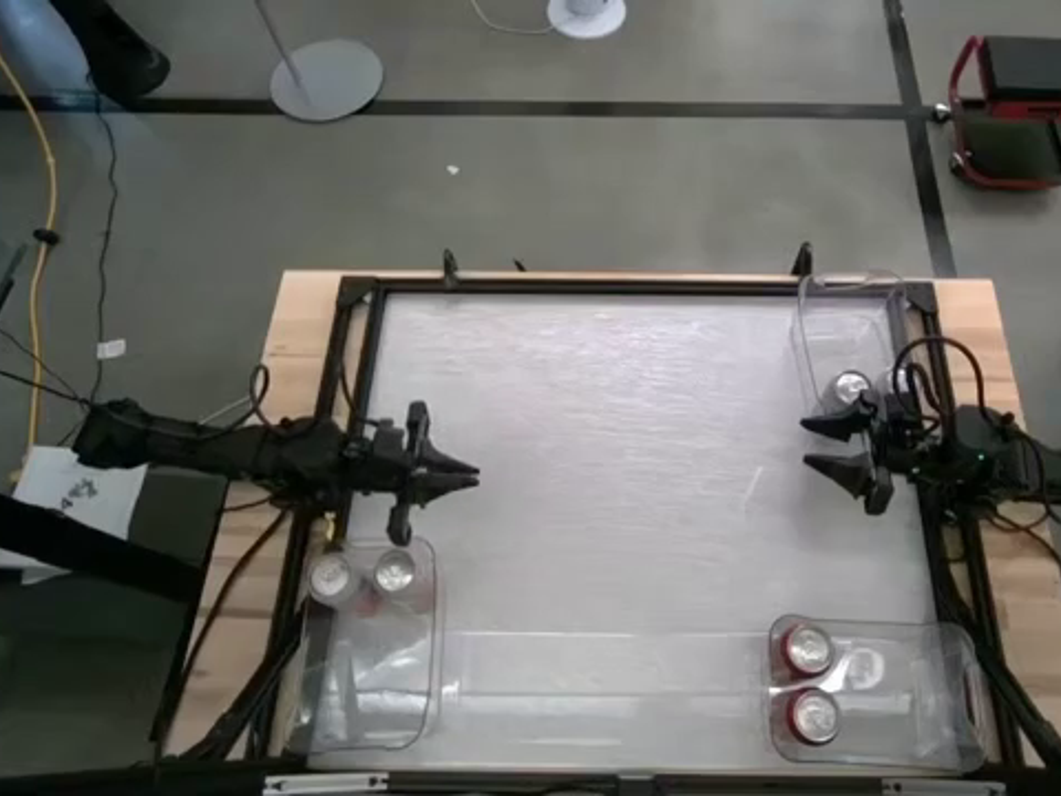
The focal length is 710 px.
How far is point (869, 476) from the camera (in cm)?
83.1
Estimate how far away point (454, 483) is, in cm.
88.2
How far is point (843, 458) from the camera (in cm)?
85.3
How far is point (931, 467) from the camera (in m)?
0.857
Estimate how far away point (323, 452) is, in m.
0.787
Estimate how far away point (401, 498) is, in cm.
85.9
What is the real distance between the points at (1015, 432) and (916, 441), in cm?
10.5
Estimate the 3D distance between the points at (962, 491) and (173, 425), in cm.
99.5
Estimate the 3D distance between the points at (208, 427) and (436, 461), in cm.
28.0
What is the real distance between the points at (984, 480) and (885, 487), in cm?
16.2
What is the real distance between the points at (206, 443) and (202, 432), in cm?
1.6
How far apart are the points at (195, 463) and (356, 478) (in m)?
0.238
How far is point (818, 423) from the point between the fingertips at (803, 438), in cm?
3.8
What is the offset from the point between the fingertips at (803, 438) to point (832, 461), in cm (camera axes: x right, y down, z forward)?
2.4, 2.4, -4.2
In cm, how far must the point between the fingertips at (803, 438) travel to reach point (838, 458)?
5.6
